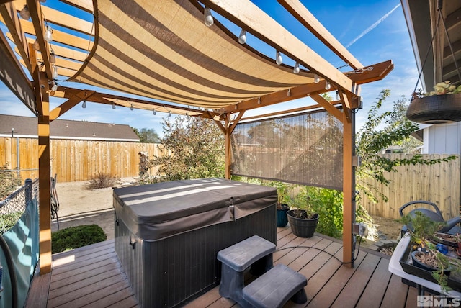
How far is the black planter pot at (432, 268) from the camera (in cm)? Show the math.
Endpoints: (411, 255), (451, 271)
Real size ≈ 30.5 cm
Apparent size = √((451 - 411)² + (271 - 255)²) = 43 px
Focal length ≈ 200 px
Depth = focal length · real size / apparent size = 200 · 30.5 / 43 = 141.9 cm
